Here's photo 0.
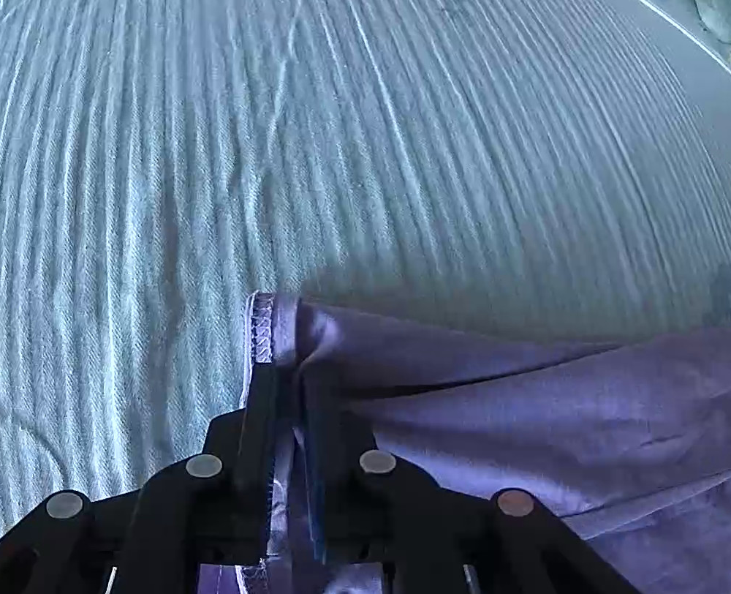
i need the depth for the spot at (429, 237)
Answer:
0.161 m
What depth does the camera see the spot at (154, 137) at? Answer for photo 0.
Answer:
0.143 m
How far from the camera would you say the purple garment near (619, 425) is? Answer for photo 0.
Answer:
0.149 m
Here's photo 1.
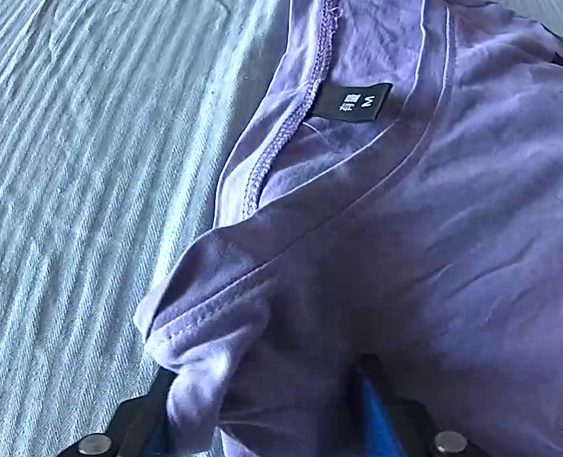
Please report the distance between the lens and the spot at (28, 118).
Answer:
0.173 m
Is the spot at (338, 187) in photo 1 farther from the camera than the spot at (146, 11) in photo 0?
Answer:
No
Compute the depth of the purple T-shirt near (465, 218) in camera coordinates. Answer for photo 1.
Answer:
0.136 m
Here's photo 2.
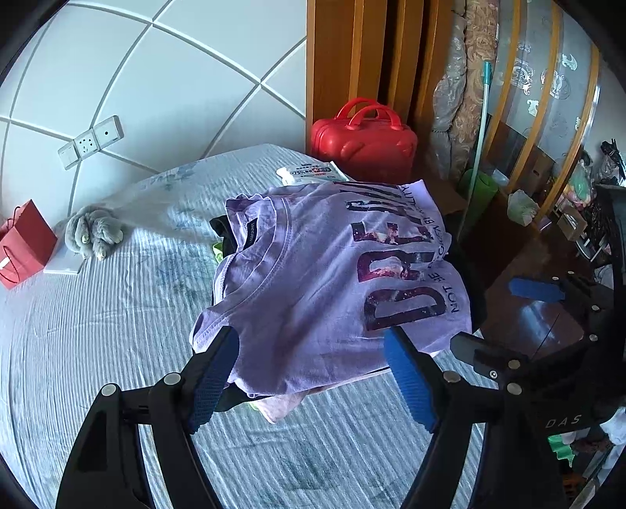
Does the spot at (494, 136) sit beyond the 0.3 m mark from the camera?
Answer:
Yes
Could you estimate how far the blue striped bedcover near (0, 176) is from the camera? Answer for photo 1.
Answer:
0.160 m
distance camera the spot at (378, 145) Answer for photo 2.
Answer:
0.508 m
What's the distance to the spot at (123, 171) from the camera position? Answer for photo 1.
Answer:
0.164 m
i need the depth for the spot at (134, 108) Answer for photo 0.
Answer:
0.144 m
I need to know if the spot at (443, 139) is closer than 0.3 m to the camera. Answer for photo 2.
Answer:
No
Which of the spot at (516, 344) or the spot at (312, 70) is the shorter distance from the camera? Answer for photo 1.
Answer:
The spot at (516, 344)
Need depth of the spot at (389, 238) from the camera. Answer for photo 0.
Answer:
0.156 m
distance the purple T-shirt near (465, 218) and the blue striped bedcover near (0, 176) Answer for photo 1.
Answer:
0.194 m
